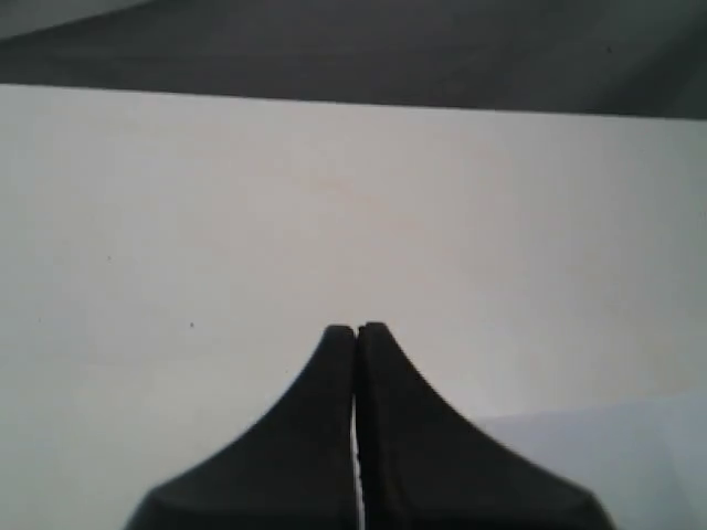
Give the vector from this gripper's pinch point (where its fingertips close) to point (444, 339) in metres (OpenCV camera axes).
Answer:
(0.063, 0.037, 0.258)

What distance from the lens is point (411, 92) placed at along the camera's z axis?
85.9 centimetres

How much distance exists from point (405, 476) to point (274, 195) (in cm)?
37.2

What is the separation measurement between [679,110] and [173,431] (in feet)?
3.506

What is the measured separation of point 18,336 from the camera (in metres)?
0.320

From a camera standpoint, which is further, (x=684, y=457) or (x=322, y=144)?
(x=322, y=144)

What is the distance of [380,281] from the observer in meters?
0.396

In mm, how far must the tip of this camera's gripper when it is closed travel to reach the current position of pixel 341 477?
59

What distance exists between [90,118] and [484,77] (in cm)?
62.6

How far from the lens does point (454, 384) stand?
0.359 m

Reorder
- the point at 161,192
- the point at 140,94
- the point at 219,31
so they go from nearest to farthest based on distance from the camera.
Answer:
1. the point at 161,192
2. the point at 140,94
3. the point at 219,31

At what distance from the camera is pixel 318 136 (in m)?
0.471

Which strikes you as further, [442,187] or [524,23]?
[524,23]

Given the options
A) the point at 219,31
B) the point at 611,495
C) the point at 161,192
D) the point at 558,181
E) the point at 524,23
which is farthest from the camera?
the point at 524,23

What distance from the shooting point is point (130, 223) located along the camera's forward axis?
38.0cm

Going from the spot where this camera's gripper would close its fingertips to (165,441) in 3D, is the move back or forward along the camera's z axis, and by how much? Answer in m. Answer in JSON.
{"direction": "forward", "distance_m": 0.183}

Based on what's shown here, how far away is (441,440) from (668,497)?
13.78 inches

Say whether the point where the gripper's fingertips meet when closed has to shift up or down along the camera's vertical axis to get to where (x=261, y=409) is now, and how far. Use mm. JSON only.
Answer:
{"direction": "down", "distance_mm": 68}

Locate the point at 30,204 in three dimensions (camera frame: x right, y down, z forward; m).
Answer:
(-0.217, -0.024, 0.372)

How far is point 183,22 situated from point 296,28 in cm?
14.2

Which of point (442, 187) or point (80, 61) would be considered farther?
point (80, 61)

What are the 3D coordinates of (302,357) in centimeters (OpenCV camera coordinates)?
(-3.2, 7.5, 34.8)

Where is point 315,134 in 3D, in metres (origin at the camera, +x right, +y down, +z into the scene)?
(-0.031, -0.092, 0.472)

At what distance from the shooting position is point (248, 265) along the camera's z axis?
0.380 m

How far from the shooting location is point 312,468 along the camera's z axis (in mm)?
62

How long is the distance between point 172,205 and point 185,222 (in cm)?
1.7

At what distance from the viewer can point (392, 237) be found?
422 mm
